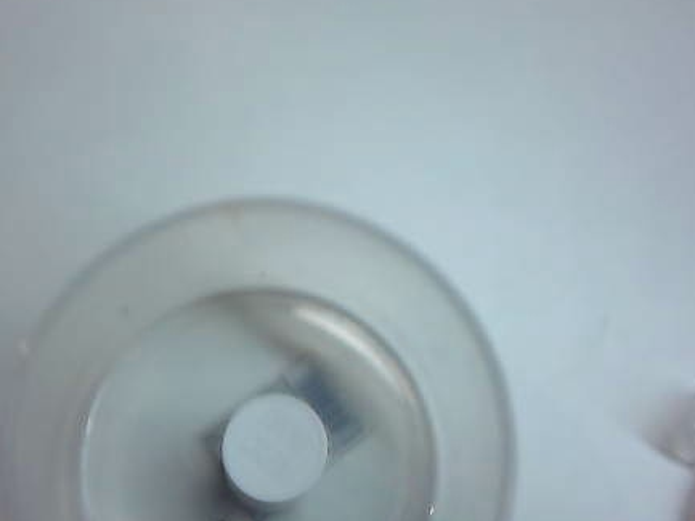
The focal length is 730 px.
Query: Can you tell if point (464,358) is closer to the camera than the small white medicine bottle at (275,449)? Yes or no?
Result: No
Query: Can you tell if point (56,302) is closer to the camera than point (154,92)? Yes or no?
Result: Yes
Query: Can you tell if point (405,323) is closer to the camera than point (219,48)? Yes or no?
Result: Yes
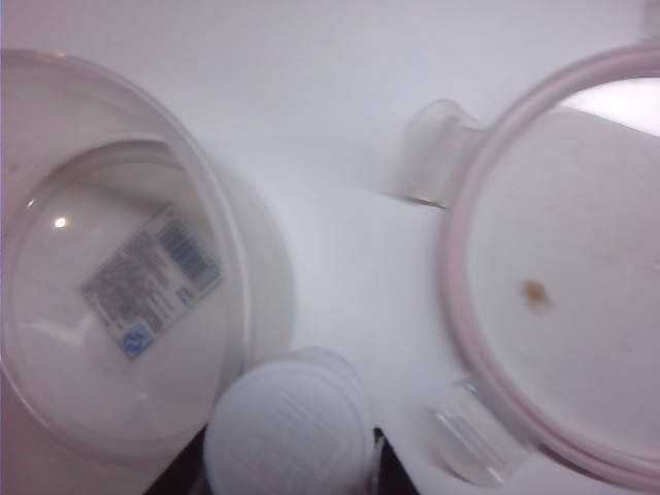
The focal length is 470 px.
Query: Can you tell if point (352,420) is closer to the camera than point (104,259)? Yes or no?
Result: Yes
